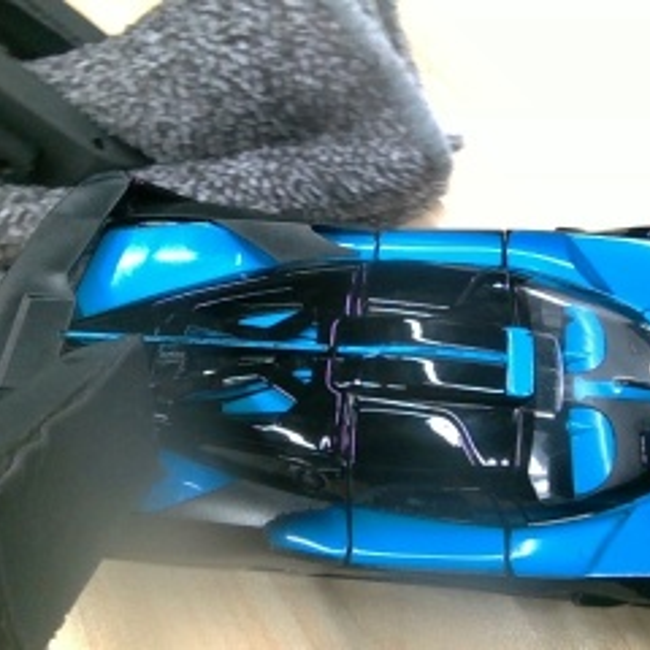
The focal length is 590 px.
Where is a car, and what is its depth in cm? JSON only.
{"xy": [437, 388], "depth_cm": 9.0}
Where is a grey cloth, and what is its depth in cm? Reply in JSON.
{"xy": [261, 93], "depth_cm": 11.3}
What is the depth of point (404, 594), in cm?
10.9
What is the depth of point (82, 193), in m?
0.109
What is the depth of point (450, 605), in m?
0.107
